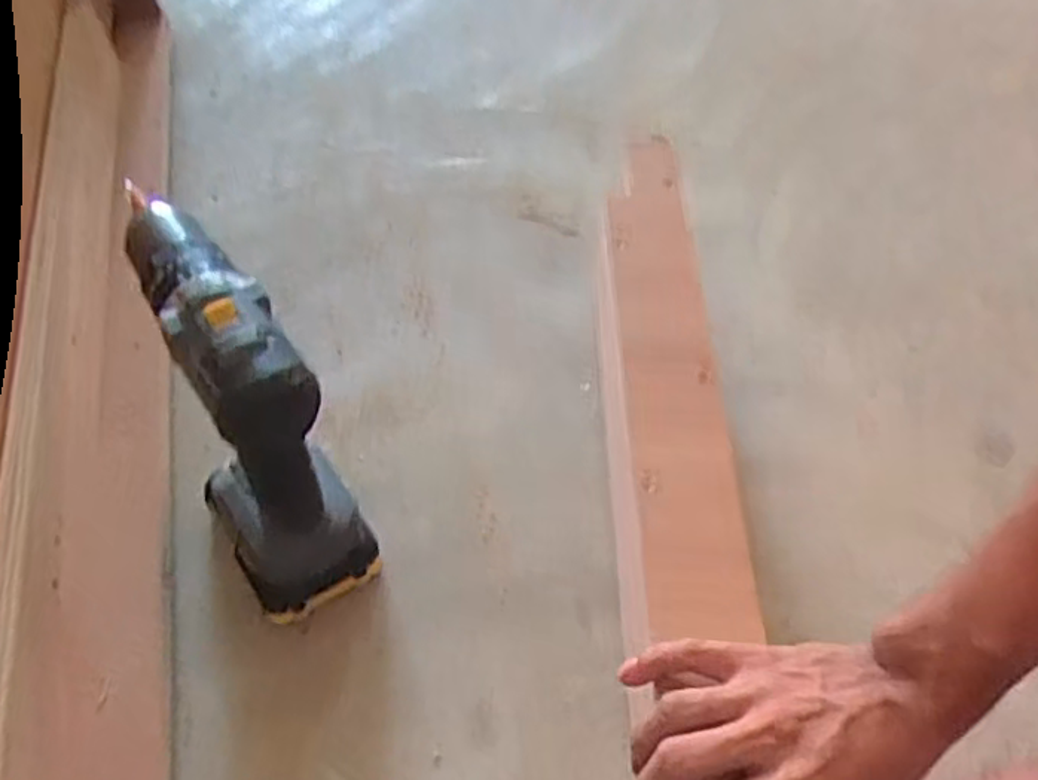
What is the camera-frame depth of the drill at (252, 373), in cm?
53.7
